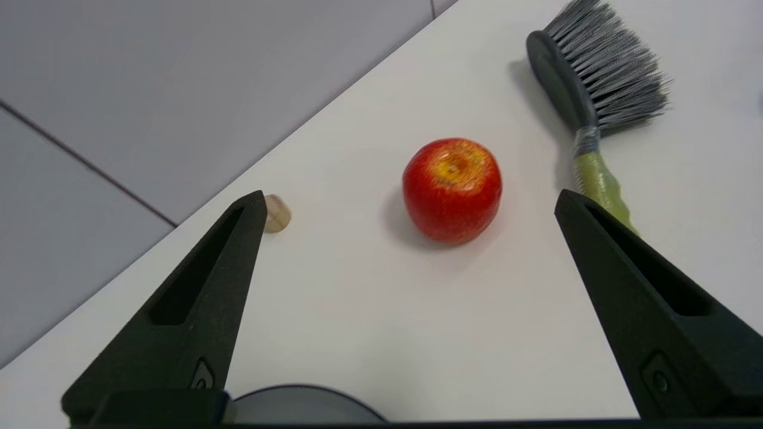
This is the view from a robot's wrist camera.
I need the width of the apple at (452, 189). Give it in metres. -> 0.074 metres
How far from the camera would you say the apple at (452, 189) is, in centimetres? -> 27.8 centimetres
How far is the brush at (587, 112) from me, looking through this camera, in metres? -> 0.318 metres
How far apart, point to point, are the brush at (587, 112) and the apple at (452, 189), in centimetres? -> 14.3 centimetres
